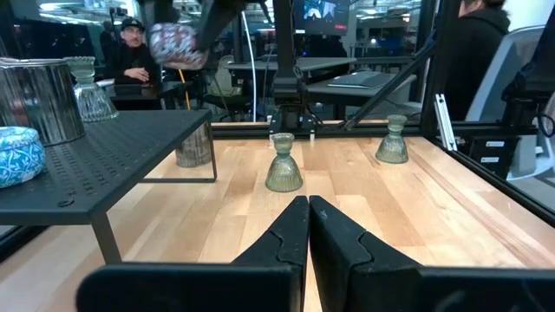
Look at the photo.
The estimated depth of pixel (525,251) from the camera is thirty-five centimetres.
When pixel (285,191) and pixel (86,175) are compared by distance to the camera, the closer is pixel (86,175).
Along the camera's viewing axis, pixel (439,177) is fifty-four centimetres out.
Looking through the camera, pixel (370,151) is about sixty-seven centimetres away.
